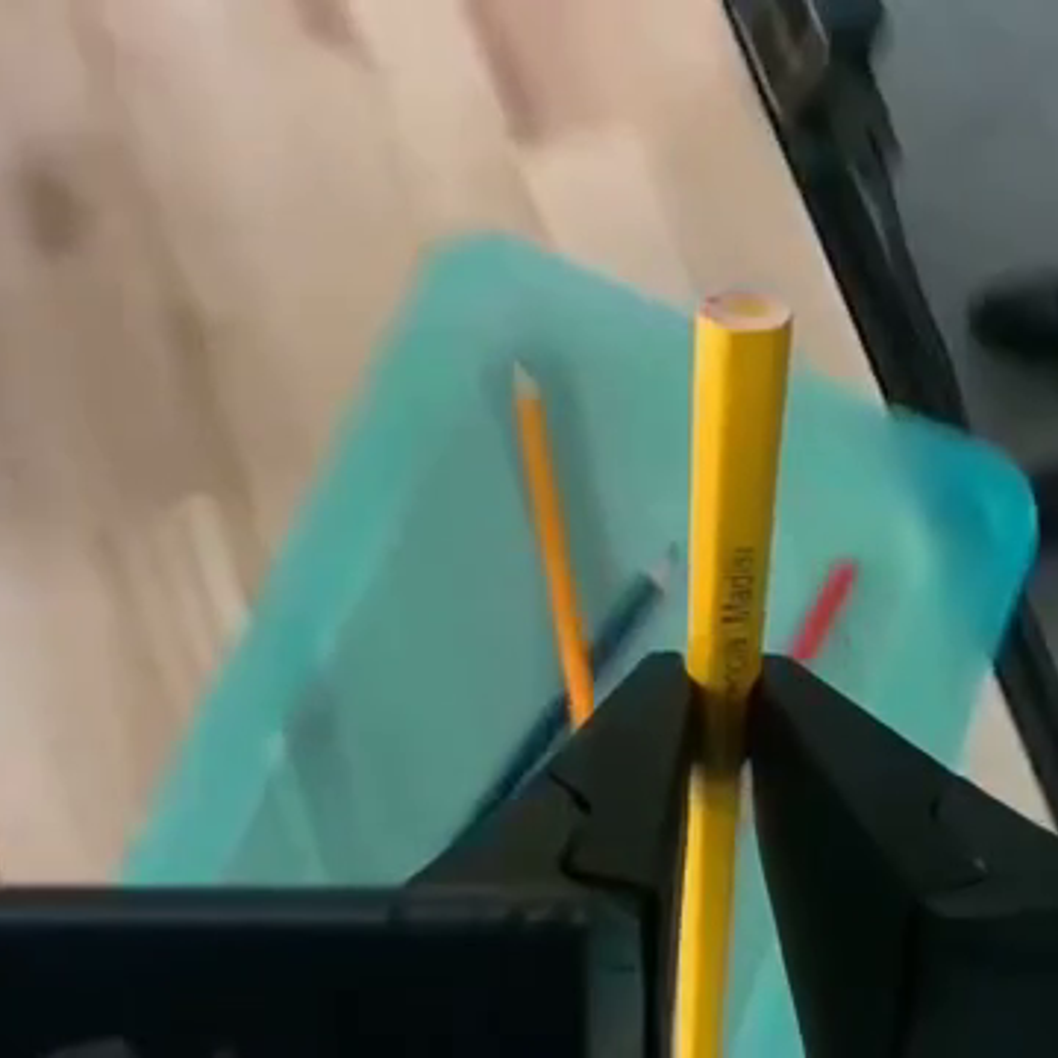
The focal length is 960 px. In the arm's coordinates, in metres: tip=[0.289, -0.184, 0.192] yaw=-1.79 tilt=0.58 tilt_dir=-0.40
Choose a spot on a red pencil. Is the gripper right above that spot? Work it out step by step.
Red pencil: at (821, 612)
Going straight down, the gripper lands at: (608, 735)
Offset right in the image ≈ 0.073 m
Offset up in the image ≈ 0.041 m
Image right, in the arm's axes = (cos(yaw), sin(yaw)) = (cos(-1.79), sin(-1.79)) = (-0.217, -0.976)
Image up, in the arm's axes = (-sin(yaw), cos(yaw)) = (0.976, -0.217)
Move = offset right × image right + offset up × image up = 0.073 × (-0.217, -0.976) + 0.041 × (0.976, -0.217) = (0.024, -0.080) m
Target = tip + move = (0.289, -0.184) + (0.024, -0.080) = (0.313, -0.264) m
Distance to move = √(0.024² + (-0.080)²) = 0.084 m
Lined up (within 0.02 m)? 0.084 ≥ 0.02, so no
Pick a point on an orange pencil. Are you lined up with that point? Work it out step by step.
Orange pencil: at (553, 559)
Going straight down, the gripper lands at: (608, 735)
Offset right in the image ≈ -0.018 m
Offset up in the image ≈ 0.055 m
Image right, in the arm's axes = (cos(yaw), sin(yaw)) = (cos(-1.79), sin(-1.79)) = (-0.217, -0.976)
Image up, in the arm's axes = (-sin(yaw), cos(yaw)) = (0.976, -0.217)
Move = offset right × image right + offset up × image up = -0.018 × (-0.217, -0.976) + 0.055 × (0.976, -0.217) = (0.058, 0.006) m
Target = tip + move = (0.289, -0.184) + (0.058, 0.006) = (0.347, -0.178) m
Distance to move = √(0.058² + 0.006²) = 0.058 m
Lined up (within 0.02 m)? 0.058 ≥ 0.02, so no
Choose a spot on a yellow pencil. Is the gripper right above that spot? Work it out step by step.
Yellow pencil: at (733, 483)
Going straight down, the gripper lands at: (608, 735)
Offset right in the image ≈ -0.004 m
Offset up in the image ≈ 0.019 m
Image right, in the arm's axes = (cos(yaw), sin(yaw)) = (cos(-1.79), sin(-1.79)) = (-0.217, -0.976)
Image up, in the arm's axes = (-sin(yaw), cos(yaw)) = (0.976, -0.217)
Move = offset right × image right + offset up × image up = -0.004 × (-0.217, -0.976) + 0.019 × (0.976, -0.217) = (0.019, 0.000) m
Target = tip + move = (0.289, -0.184) + (0.019, 0.000) = (0.308, -0.184) m
Distance to move = √(0.019² + 0.000²) = 0.019 m
Lined up (within 0.02 m)? 0.019 < 0.02, so yes
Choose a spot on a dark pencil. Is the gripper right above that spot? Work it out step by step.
Dark pencil: at (601, 659)
Going straight down, the gripper lands at: (608, 735)
Offset right in the image ≈ -0.002 m
Offset up in the image ≈ 0.024 m
Image right, in the arm's axes = (cos(yaw), sin(yaw)) = (cos(-1.79), sin(-1.79)) = (-0.217, -0.976)
Image up, in the arm's axes = (-sin(yaw), cos(yaw)) = (0.976, -0.217)
Move = offset right × image right + offset up × image up = -0.002 × (-0.217, -0.976) + 0.024 × (0.976, -0.217) = (0.024, -0.003) m
Target = tip + move = (0.289, -0.184) + (0.024, -0.003) = (0.313, -0.187) m
Distance to move = √(0.024² + (-0.003)²) = 0.024 m
Lined up (within 0.02 m)? 0.024 ≥ 0.02, so no
